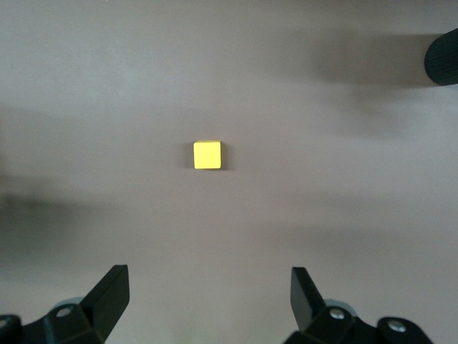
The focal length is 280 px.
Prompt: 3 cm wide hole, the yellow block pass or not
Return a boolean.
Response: false

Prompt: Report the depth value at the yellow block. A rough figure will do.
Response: 52 cm

